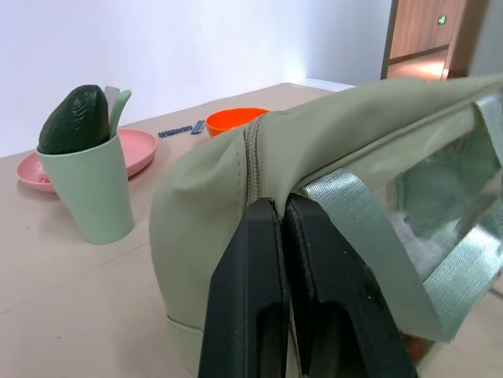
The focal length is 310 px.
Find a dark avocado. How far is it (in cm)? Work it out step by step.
Location: (74, 120)
Edges: (46, 121), (108, 117)
Size in pixels = sqrt((108 - 46)^2 + (121 - 117)^2) = 62 px
Actual size ≈ 5.5 cm
Distance from the camera = focal length * actual size / size in pixels = 310 * 5.5 / 62 = 27.5 cm
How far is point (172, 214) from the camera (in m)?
0.128
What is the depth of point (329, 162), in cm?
11.0
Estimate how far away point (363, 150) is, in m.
0.118
